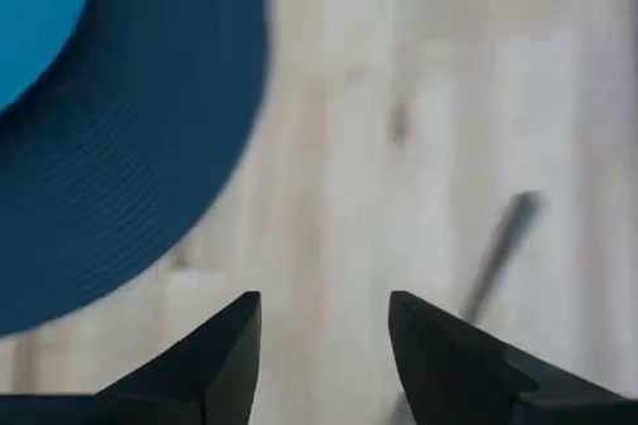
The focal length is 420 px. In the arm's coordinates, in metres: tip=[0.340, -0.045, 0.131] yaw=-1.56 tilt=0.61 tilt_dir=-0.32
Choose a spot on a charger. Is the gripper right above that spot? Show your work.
Charger: pixel (128, 220)
Spot straight below the gripper: (249, 315)
Offset right in the image ≈ -0.068 m
Offset up in the image ≈ 0.050 m
Image right, in the arm's axes = (cos(yaw), sin(yaw)) = (cos(-1.56), sin(-1.56)) = (0.011, -1.000)
Image up, in the arm's axes = (-sin(yaw), cos(yaw)) = (1.000, 0.011)
Move = offset right × image right + offset up × image up = -0.068 × (0.011, -1.000) + 0.050 × (1.000, 0.011) = (0.049, 0.069) m
New position = tip + move = (0.340, -0.045) + (0.049, 0.069) = (0.389, 0.024) m
Length of the move = √(0.049² + 0.069²) = 0.085 m
Lined up (within 0.02 m)? 0.085 ≥ 0.02, so no
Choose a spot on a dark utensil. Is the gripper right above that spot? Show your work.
Dark utensil: pixel (499, 258)
Spot straight below the gripper: (249, 315)
Offset right in the image ≈ 0.170 m
Offset up in the image ≈ 0.039 m
Image right, in the arm's axes = (cos(yaw), sin(yaw)) = (cos(-1.56), sin(-1.56)) = (0.011, -1.000)
Image up, in the arm's axes = (-sin(yaw), cos(yaw)) = (1.000, 0.011)
Move = offset right × image right + offset up × image up = 0.170 × (0.011, -1.000) + 0.039 × (1.000, 0.011) = (0.041, -0.170) m
New position = tip + move = (0.340, -0.045) + (0.041, -0.170) = (0.381, -0.215) m
Length of the move = √(0.041² + (-0.170)²) = 0.175 m
Lined up (within 0.02 m)? 0.175 ≥ 0.02, so no
